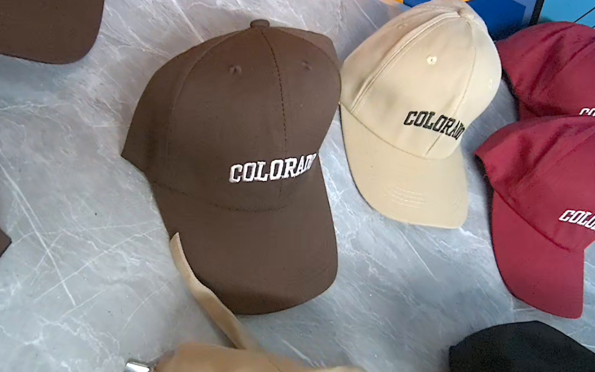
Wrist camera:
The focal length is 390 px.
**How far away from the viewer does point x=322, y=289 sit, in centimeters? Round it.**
around 33 centimeters

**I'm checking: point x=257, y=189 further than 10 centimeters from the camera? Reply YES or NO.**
YES

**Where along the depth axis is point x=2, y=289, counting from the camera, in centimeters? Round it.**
around 25 centimeters

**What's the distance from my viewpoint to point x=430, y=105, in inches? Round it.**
around 16 inches

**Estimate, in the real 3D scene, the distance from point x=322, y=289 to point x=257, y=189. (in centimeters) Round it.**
around 10 centimeters

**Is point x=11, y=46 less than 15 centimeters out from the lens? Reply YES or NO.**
NO

